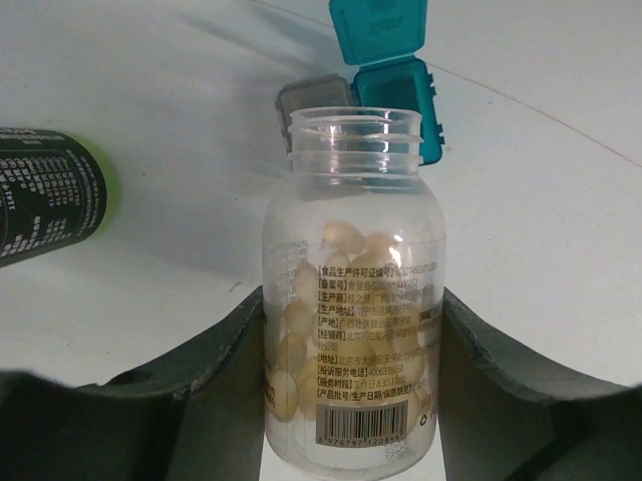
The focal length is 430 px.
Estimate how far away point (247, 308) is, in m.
0.12
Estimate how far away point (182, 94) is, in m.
0.18
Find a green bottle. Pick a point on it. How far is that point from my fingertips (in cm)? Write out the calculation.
Where the fingertips would meet: pixel (358, 296), depth ≈ 14.9 cm
Green bottle: pixel (27, 190), depth ≈ 14.1 cm
Ahead = object depth - fingertip depth = 14.1 - 14.9 = -0.8 cm
Right of the fingertips ≈ -10.9 cm
Down from the fingertips ≈ -3.6 cm
Total distance = √(ahead² + right² + down²) = √((-0.8)² + (-10.9)² + (-3.6)²) = 11.5 cm
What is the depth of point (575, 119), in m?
0.18
